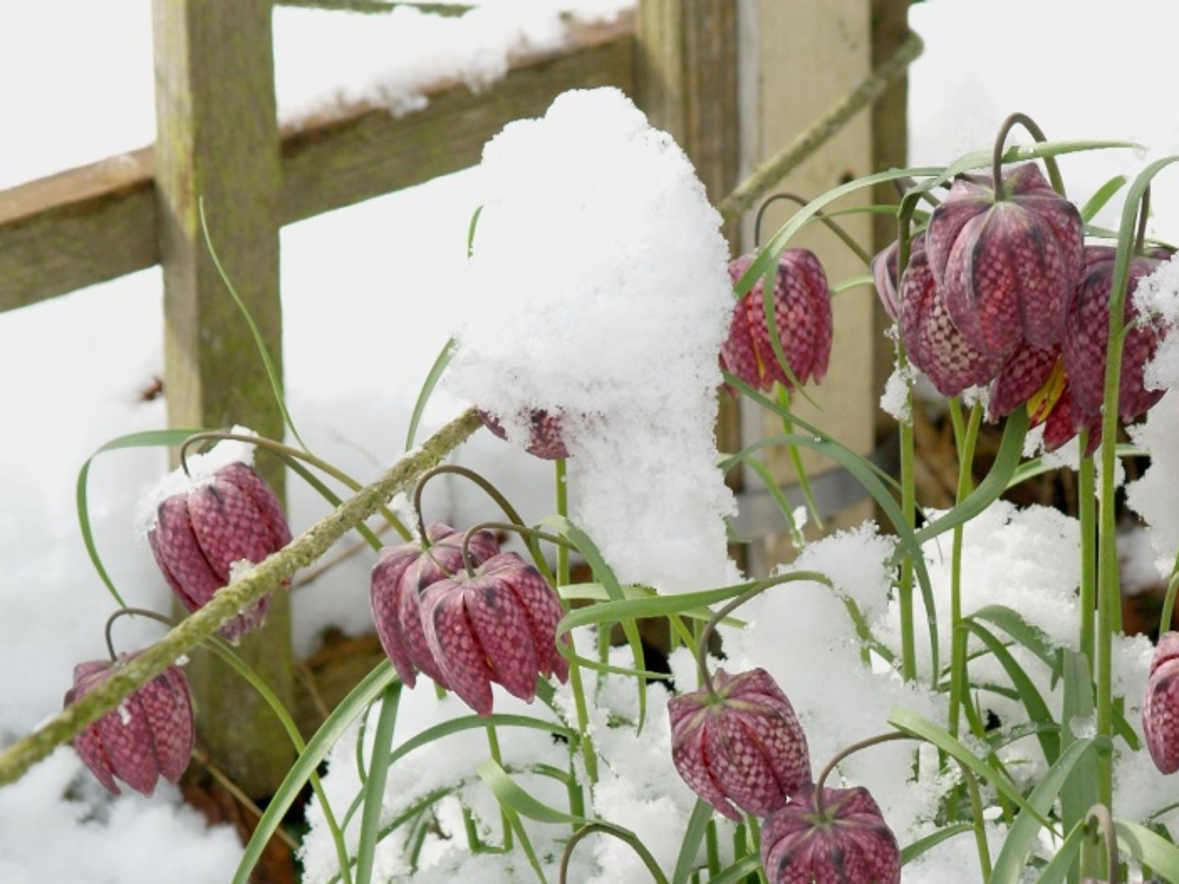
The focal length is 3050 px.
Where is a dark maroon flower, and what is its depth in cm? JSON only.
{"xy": [1095, 343], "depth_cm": 64.3}
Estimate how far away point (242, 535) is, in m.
0.70
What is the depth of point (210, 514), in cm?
70.4
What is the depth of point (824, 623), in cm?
75.3
